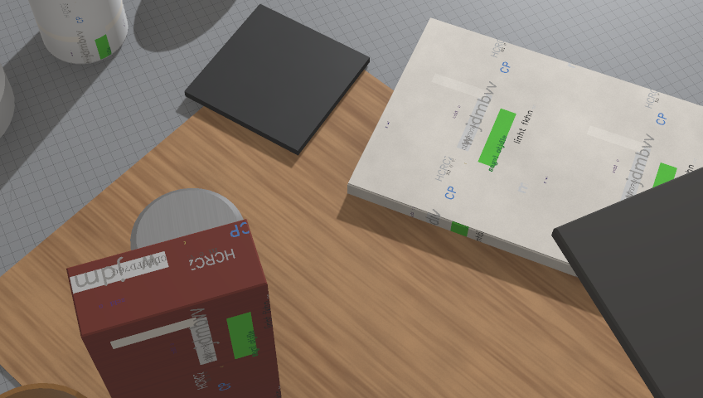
**Question:** I'd like to know the distance between the book at <518, 143> and the tile at <278, 78>. Measure in centimetres.
**Answer:** 18.7 centimetres

**Question:** Tell me the distance between the camera and the surface at <505, 181>. Measure in centimetres.
**Answer:** 75.9 centimetres

**Question:** Please compute the straight-line distance between the surface at <499, 124> and the surface at <136, 207>. Measure in centimetres.
**Answer:** 26.8 centimetres

**Question:** How far does the camera sit from the tile at <278, 78> (centimetres)?
**Answer:** 81.1 centimetres

**Question:** How far back from the lens is the book at <518, 143> (centimetres)?
**Answer:** 77.6 centimetres

**Question:** How far into the scene is the surface at <481, 207>, counting from the camera (centimetres)?
**Answer:** 74.7 centimetres

**Question:** What's the depth to the surface at <136, 207> (centimetres)?
**Answer:** 75.9 centimetres

**Question:** What distance is there between the surface at <314, 311> and the surface at <525, 16> (centimetres)?
**Answer:** 30.6 centimetres

